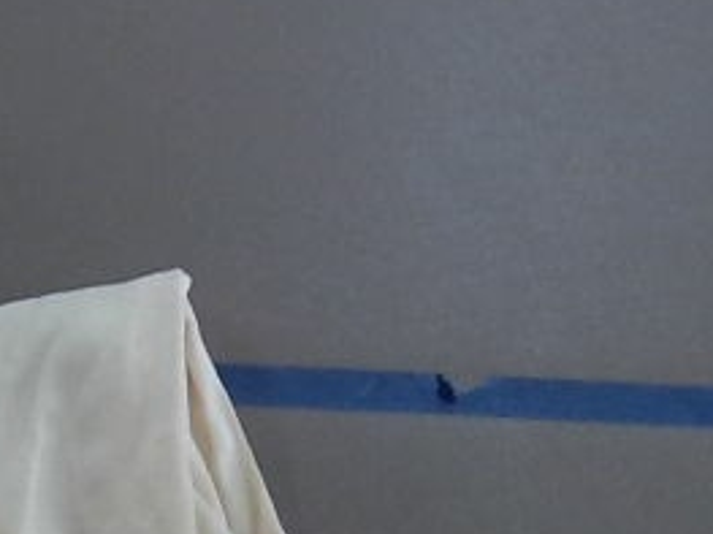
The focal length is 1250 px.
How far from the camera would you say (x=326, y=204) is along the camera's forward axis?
0.986ft

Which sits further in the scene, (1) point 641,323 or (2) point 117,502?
(1) point 641,323

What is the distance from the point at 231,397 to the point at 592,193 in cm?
10.4

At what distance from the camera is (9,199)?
290 millimetres

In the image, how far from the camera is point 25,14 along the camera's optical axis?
1.044ft

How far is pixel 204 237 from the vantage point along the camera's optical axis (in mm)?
291

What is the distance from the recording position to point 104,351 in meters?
0.251

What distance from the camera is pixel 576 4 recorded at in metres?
0.343

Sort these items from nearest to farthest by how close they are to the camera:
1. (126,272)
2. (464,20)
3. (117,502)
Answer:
(117,502) → (126,272) → (464,20)

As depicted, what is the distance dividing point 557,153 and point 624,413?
0.230ft

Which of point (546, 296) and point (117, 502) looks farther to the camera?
point (546, 296)

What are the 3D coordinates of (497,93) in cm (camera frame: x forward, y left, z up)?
(32.4, -3.5, 4.3)

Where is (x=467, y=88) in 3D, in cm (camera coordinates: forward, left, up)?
(32.4, -2.8, 4.5)

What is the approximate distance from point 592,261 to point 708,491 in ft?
0.196

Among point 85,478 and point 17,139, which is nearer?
point 85,478

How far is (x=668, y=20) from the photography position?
34.4 centimetres

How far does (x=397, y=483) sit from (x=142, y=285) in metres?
0.069

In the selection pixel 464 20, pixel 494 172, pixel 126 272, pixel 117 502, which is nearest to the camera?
pixel 117 502

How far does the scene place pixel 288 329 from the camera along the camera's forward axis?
0.282 m

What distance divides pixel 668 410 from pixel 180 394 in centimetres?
11.0

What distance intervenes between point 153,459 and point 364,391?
0.055 metres

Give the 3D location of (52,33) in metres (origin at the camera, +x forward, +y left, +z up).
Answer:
(0.316, 0.077, 0.059)

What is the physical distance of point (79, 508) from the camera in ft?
0.776
